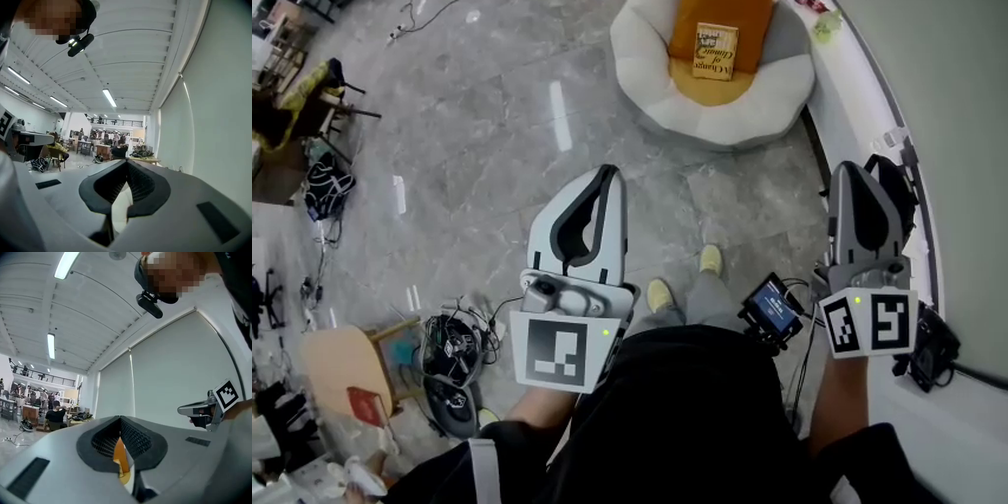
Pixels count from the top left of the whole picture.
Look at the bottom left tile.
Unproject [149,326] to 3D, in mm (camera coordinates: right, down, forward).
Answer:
(517, -1063, 1370)

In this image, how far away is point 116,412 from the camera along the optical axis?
1.755 m

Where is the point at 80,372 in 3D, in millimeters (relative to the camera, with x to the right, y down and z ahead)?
(-2220, -281, 3261)

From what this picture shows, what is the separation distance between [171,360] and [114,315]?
1417 mm

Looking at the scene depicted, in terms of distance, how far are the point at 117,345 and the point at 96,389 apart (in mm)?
1748

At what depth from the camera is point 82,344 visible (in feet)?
6.283

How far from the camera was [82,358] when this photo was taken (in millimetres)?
2578

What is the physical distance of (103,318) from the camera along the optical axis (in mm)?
1300

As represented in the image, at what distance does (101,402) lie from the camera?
91.10 inches

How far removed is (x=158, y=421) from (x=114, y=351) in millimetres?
1984

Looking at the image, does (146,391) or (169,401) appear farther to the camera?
(146,391)

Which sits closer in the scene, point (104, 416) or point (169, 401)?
point (169, 401)

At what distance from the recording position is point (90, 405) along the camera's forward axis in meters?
2.511

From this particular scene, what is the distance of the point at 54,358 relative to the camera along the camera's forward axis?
1.767 metres

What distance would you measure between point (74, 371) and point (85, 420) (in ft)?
8.237

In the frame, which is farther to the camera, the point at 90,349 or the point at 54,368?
the point at 54,368

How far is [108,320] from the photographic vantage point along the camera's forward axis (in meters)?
1.378
